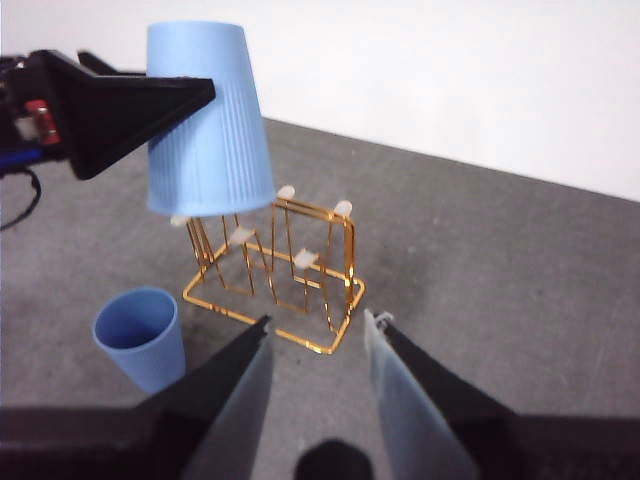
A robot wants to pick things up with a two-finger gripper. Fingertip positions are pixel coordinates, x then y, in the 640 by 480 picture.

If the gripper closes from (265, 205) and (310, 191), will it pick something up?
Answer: No

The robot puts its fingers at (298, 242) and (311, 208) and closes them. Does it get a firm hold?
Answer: Yes

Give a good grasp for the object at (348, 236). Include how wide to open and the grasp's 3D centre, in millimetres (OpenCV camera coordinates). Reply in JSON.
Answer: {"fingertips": [[307, 242], [358, 222]], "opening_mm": 68, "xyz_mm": [7, -7, 516]}

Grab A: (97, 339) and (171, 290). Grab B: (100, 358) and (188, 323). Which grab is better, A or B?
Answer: B

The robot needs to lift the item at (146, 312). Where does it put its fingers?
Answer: [[100, 355], [184, 313]]

